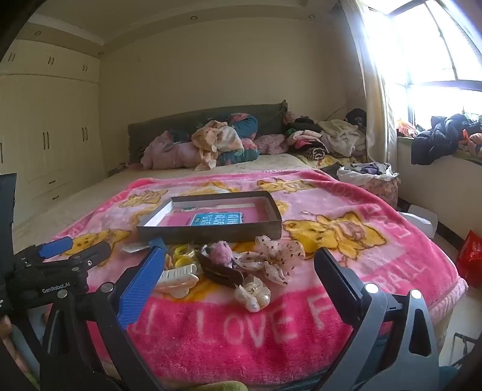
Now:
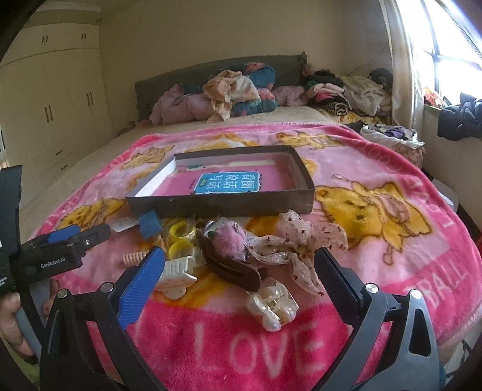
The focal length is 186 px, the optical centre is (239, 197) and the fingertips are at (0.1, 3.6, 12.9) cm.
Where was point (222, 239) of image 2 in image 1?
[216, 251]
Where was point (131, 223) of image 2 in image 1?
[140, 247]
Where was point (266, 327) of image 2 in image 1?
[249, 309]
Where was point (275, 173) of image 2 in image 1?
[254, 213]
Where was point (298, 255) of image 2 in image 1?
[269, 262]
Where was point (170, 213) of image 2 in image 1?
[173, 241]
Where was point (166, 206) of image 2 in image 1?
[170, 235]
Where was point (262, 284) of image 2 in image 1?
[244, 280]
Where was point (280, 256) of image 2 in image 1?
[256, 263]
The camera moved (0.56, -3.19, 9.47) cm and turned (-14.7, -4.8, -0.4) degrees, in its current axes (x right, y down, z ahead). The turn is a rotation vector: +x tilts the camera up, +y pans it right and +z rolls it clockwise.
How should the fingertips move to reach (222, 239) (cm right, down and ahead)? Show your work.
Match in image 1: (216, 251)
Lens distortion: small
Without the rotation = (216, 251) rotated by (14.7, 4.8, 0.4) degrees = (232, 202)
Parallax in y = 202 − 239 = -37 px
Pixels from centre = 202 − 197 = 5 px
Depth = (focal length × move down − pixels from centre × move ahead) / parallax = (186 × (-3.19) − 5 × 9.47) / (-37) = (-593.34 − 47.35) / (-37) = -640.69 / (-37) = 17.3 cm
Right of the camera = (x − centre x) × depth / focal length = (222 − 239) × 17.3 / 186 = -1.6 cm
Down from the camera = (y − centre y) × depth / focal length = (239 − 197) × 17.3 / 186 = 3.9 cm
Offset = (right, down, depth) − fingertips = (-1.6, 3.9, 17.3) − (0.1, 3.6, 12.9) = (-1.7, 0.3, 4.4) cm
Between the fingers? no
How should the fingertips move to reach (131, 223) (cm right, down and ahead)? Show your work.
Match in image 1: (140, 247)
Lens distortion: noticeable, but triangulation still works here
Without the rotation = (140, 247) rotated by (14.7, 4.8, 0.4) degrees = (162, 197)
Parallax in x = 162 − 131 = 31 px
Pixels from centre = 162 − 239 = -77 px
Depth = (focal length × move right − pixels from centre × move ahead) / parallax = (186 × 0.56 − (-77) × 9.47) / 31 = (104.16 − (-729.19)) / 31 = 833.35 / 31 = 26.9 cm
Right of the camera ≈ -18.0 cm
Down from the camera ≈ 4.3 cm
Offset = (right, down, depth) − fingertips = (-18.0, 4.3, 26.9) − (0.1, 3.6, 12.9) = (-18.1, 0.7, 14.0) cm
Between the fingers? no
